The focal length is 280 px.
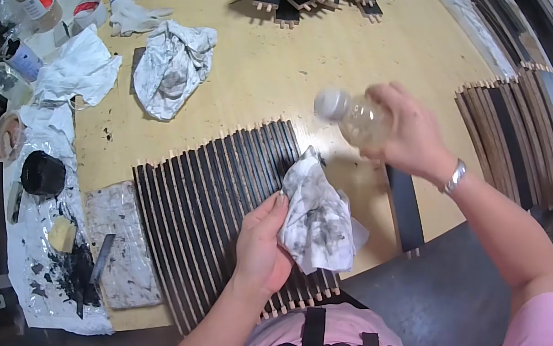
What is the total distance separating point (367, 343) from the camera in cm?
35.3

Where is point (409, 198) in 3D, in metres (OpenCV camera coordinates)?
(0.259, 0.052, 0.504)

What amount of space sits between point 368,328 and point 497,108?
0.519 m

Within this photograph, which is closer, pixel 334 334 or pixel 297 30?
pixel 334 334

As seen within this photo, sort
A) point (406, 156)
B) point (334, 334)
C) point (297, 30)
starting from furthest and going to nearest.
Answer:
1. point (297, 30)
2. point (334, 334)
3. point (406, 156)

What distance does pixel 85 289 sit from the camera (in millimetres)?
424

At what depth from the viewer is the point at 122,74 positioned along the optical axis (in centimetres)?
51.1

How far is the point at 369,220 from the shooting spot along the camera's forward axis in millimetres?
499

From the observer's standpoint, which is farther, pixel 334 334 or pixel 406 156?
pixel 334 334

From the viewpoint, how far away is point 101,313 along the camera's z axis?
418mm

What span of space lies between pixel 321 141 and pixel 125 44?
48.5 cm

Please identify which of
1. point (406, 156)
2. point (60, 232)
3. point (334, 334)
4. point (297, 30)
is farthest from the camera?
point (297, 30)

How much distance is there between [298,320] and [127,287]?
0.924 ft

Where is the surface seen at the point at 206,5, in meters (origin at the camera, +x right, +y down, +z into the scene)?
(-0.161, -0.378, 0.543)

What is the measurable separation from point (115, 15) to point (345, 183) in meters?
0.644

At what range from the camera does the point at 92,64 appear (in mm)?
476

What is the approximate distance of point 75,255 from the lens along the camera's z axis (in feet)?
1.437

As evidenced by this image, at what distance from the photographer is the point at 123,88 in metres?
0.501

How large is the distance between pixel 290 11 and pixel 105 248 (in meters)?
0.589

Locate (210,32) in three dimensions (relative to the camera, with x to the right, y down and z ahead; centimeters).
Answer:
(-13.3, -28.0, 50.3)

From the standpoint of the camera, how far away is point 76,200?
462 millimetres

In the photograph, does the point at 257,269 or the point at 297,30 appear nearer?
the point at 257,269

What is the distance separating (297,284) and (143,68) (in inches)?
18.62
